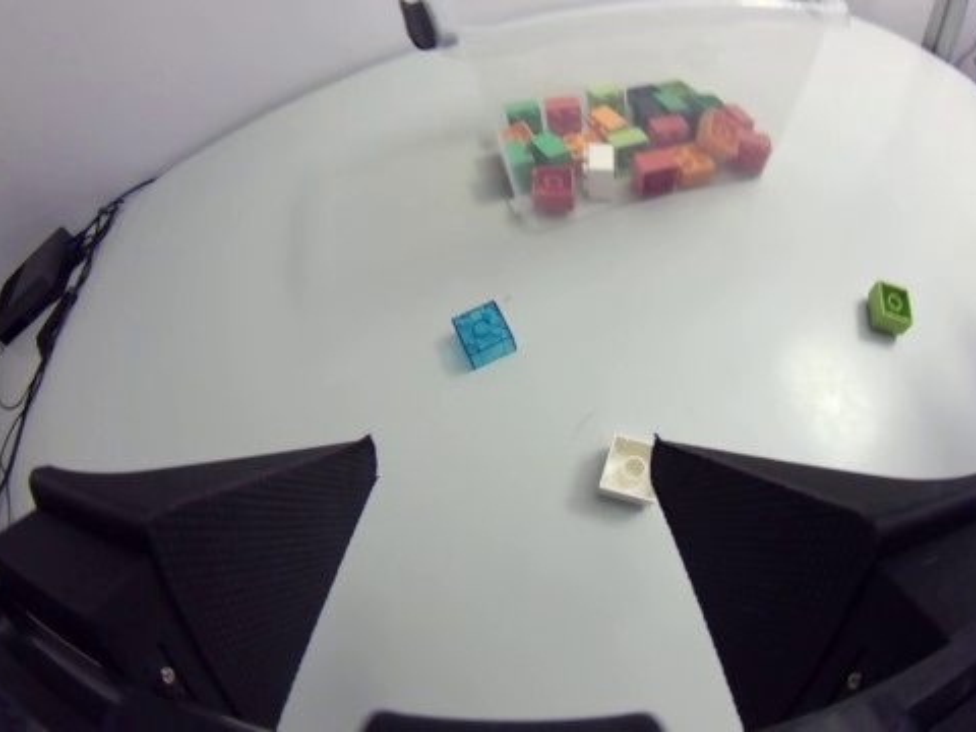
The translucent blue brick at (486, 342) — how wide is it in reality in millimetres? Format: JSON
=> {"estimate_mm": 31}
In three-dimensional space, how far apart are the translucent blue brick at (486, 342) and the lime-green brick at (889, 297) in millimetres? Format: JSON
=> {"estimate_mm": 300}
